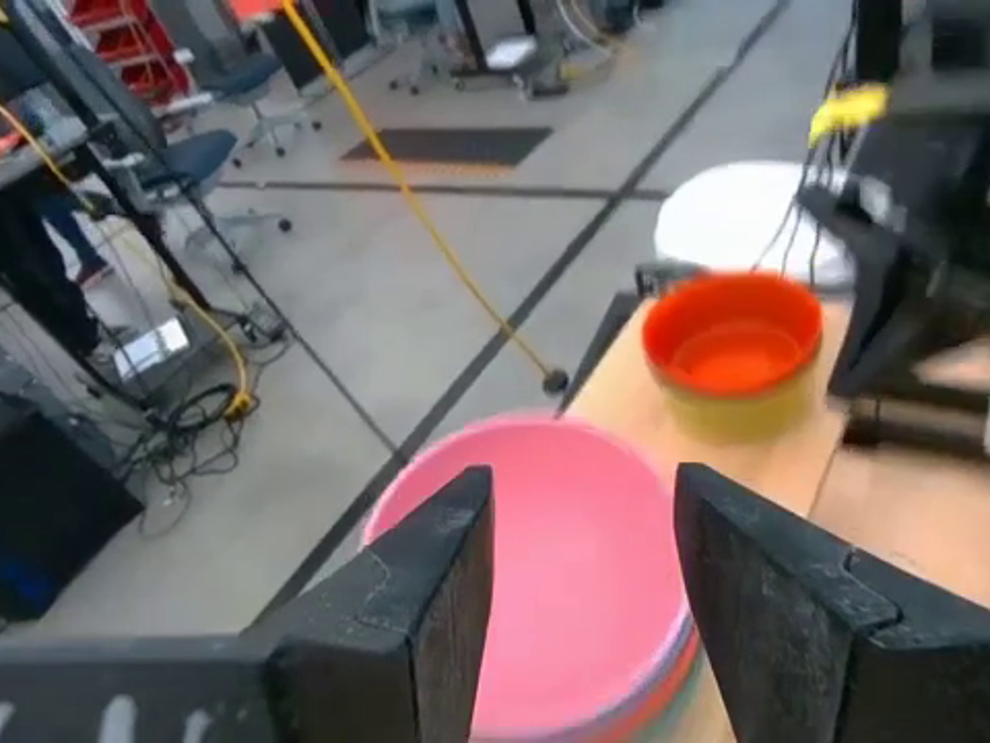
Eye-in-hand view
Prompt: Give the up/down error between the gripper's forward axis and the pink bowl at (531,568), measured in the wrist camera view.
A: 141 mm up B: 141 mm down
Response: B: 141 mm down

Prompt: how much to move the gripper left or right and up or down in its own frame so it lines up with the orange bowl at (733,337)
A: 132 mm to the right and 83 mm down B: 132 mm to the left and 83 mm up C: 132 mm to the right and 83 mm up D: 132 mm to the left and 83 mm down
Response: A: 132 mm to the right and 83 mm down

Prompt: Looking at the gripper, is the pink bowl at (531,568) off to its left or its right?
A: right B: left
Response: B: left

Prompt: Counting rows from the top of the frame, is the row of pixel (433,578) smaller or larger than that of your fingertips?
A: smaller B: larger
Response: B: larger

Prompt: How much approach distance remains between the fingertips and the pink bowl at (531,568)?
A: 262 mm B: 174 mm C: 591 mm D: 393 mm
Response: B: 174 mm

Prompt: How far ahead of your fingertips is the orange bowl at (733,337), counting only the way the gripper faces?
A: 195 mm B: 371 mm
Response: B: 371 mm

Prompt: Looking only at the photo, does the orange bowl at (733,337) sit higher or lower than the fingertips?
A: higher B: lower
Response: A: higher

